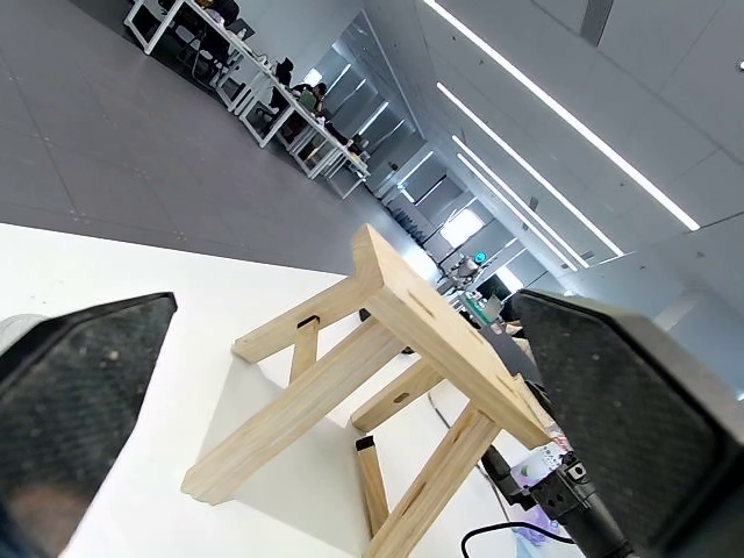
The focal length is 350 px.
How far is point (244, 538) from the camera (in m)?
0.25
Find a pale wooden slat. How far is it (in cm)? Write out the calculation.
Position in the image: (420, 378)
Opposite edges: (386, 386), (403, 408)
Span in the image = √((403 − 386)² + (408 − 386)²) = 28 px
Physical span ≈ 3.6 cm
Depth = focal length × physical span ÷ span in the image = 350 × 3.6 ÷ 28 = 45.0 cm
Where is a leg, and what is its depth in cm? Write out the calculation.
Position in the image: (370, 348)
Opposite edges: (194, 496), (387, 332)
Span in the image = √((387 − 194)² + (496 − 332)²) = 253 px
Physical span ≈ 17.4 cm
Depth = focal length × physical span ÷ span in the image = 350 × 17.4 ÷ 253 = 24.1 cm
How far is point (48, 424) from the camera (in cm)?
6.1
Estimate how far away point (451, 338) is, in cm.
25.7
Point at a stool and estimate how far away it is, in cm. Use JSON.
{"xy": [412, 316], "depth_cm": 23.1}
